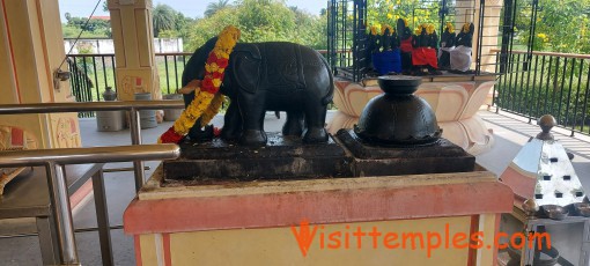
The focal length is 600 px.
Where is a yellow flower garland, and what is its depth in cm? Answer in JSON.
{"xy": [206, 89], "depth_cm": 258.2}
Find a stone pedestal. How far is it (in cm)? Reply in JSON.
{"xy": [310, 160], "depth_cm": 261.6}
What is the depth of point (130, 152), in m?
2.279
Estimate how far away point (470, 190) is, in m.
2.533
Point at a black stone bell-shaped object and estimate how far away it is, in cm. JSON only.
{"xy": [398, 116], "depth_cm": 265.5}
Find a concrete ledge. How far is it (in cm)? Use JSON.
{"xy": [315, 202], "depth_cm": 246.7}
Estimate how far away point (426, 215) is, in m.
2.541
